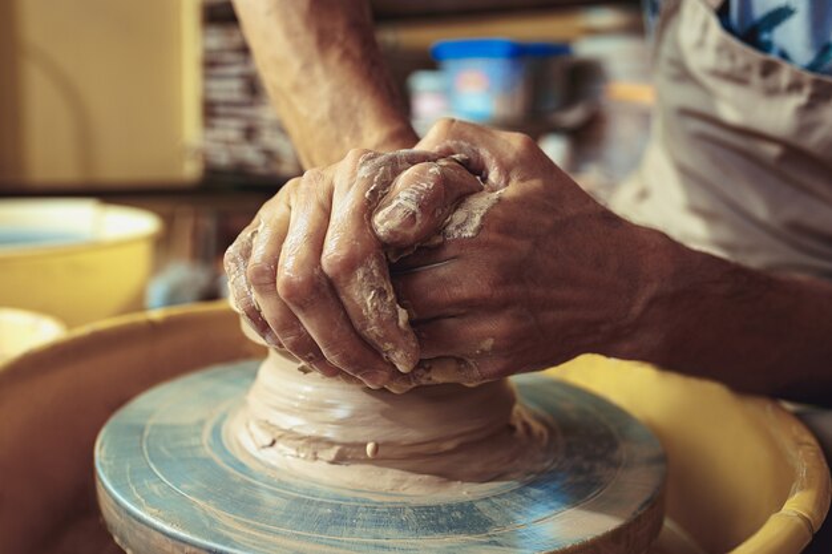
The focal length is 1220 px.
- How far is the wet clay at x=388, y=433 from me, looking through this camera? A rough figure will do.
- 0.65 metres.
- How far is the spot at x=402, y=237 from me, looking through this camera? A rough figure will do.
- 0.57 metres.
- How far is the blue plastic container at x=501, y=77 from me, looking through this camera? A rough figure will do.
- 1.67 metres.
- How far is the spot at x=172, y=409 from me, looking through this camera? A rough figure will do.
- 0.73 metres.
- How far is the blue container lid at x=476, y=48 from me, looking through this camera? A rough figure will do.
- 1.67 metres.
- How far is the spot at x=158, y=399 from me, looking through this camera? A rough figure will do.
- 0.74 metres.
